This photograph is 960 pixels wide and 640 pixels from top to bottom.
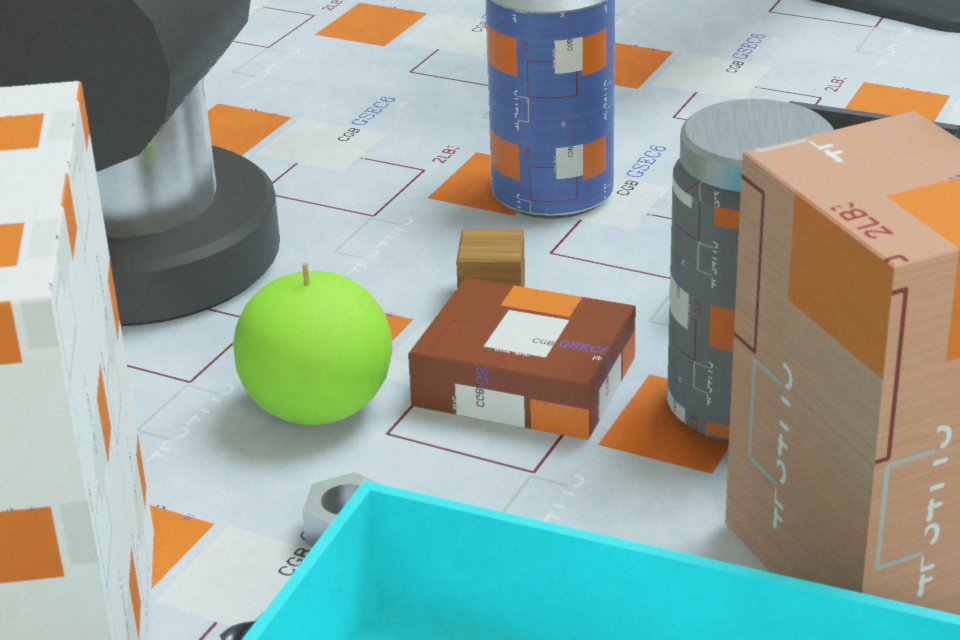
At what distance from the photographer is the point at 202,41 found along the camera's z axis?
0.847 m

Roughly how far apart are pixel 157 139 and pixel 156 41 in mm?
74

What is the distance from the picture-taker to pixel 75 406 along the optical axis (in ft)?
1.777

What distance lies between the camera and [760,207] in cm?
64.5

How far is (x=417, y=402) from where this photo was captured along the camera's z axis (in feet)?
2.661

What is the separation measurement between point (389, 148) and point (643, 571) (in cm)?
45.6

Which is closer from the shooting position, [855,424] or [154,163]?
[855,424]

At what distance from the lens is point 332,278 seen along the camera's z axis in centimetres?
78.9

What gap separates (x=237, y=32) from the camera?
906mm

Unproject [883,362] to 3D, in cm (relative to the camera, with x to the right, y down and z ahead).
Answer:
(13.2, 1.4, 59.4)

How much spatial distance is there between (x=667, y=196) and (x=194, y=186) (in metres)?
0.256

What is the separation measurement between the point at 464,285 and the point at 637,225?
14.2cm

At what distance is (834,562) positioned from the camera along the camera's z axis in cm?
65.7

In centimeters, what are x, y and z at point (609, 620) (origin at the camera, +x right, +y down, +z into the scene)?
(4.7, 10.8, 65.4)

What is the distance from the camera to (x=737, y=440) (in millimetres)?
706

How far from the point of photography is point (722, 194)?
2.365 feet

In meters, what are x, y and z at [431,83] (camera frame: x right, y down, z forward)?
(-0.030, -0.145, 1.113)

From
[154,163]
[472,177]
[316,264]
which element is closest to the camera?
[154,163]

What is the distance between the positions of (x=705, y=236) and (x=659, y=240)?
0.206m

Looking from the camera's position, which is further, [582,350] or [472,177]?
[472,177]

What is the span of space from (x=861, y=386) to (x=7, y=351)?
0.916 feet

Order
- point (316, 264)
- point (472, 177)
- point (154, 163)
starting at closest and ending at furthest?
point (154, 163), point (316, 264), point (472, 177)

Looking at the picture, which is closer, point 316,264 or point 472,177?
point 316,264
